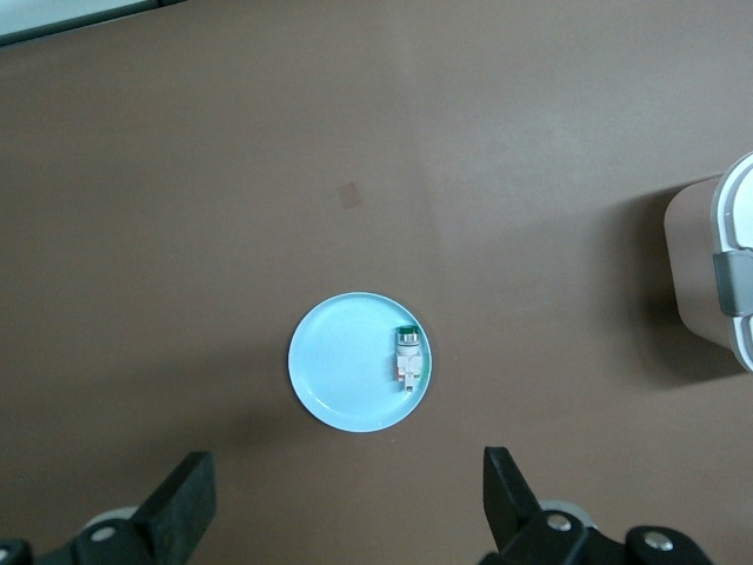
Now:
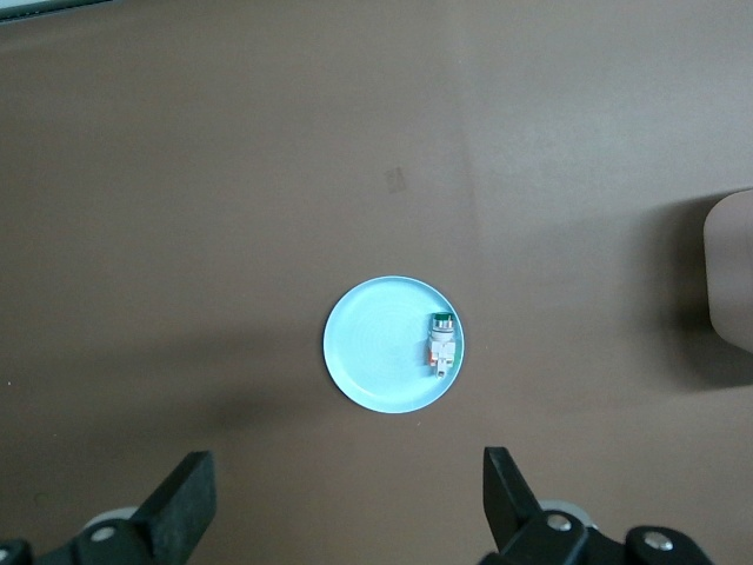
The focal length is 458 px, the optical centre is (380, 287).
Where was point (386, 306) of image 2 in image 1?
[350, 323]
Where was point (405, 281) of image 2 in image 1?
[367, 297]
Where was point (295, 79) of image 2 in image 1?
[241, 100]
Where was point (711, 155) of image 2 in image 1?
[665, 148]
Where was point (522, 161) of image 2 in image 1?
[477, 167]
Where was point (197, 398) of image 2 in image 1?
[165, 430]
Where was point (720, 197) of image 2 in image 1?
[679, 188]
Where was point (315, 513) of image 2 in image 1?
[295, 540]
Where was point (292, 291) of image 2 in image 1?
[254, 314]
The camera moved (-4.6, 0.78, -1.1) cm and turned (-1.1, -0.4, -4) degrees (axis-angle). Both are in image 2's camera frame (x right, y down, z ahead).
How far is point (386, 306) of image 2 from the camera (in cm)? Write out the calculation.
Same point in image 1: (350, 323)
Lens distortion: small
With the camera's turn undone = (350, 323) rotated by (1.1, 0.4, 4) degrees = (351, 312)
Parallax in x = 351 - 386 = -35 px
Pixels from centre = 351 - 380 = -29 px
Depth = (focal length * move right - pixels from centre * move ahead) / parallax = (458 * (-4.6) - (-29) * (-1.1)) / (-35) = (-2106.8 - 31.9) / (-35) = -2138.7 / (-35) = 61.1 cm
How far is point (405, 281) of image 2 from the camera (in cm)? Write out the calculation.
Same point in image 1: (367, 297)
Lens distortion: small
With the camera's turn undone = (367, 297) rotated by (1.1, 0.4, 4) degrees = (370, 287)
Parallax in x = 370 - 405 = -35 px
Pixels from centre = 370 - 380 = -10 px
Depth = (focal length * move right - pixels from centre * move ahead) / parallax = (458 * (-4.6) - (-10) * (-1.1)) / (-35) = (-2106.8 - 11) / (-35) = -2117.8 / (-35) = 60.5 cm
